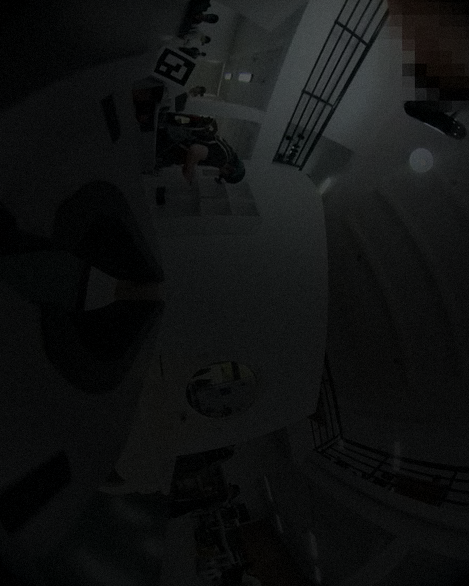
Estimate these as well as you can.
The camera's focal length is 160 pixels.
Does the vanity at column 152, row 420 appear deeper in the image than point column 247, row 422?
No.
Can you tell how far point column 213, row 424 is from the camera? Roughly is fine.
The depth is 1.0 m.
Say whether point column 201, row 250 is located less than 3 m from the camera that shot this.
Yes.
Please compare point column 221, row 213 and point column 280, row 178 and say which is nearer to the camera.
Point column 221, row 213 is closer.
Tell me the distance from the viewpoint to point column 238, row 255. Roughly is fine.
Somewhere near 1.7 m.
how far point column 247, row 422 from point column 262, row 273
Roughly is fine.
Straight line: 1.4 m.
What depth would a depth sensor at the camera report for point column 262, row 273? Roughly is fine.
1.7 m, roughly.
